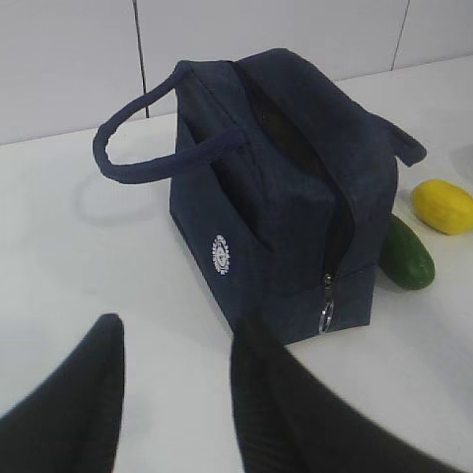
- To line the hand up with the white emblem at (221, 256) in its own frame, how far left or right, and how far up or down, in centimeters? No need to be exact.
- 4cm right, then 11cm down
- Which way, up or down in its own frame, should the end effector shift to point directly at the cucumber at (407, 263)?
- down
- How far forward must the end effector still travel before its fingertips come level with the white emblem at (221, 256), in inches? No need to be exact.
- around 11in
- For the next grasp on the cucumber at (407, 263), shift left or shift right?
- right
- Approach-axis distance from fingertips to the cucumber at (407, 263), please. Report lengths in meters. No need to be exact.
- around 0.32m
